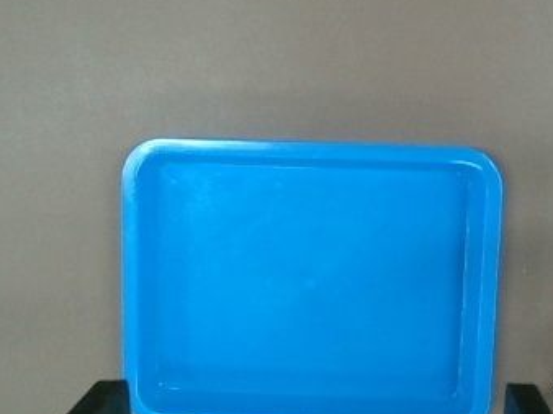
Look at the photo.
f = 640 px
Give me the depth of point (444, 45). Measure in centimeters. 55.6 centimeters.
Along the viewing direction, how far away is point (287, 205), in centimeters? 59.0 centimeters.
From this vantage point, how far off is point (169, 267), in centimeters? 61.1 centimeters.
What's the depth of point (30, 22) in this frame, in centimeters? 60.0 centimeters.
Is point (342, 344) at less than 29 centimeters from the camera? No.
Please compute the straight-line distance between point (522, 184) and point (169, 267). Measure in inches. 13.3 inches.
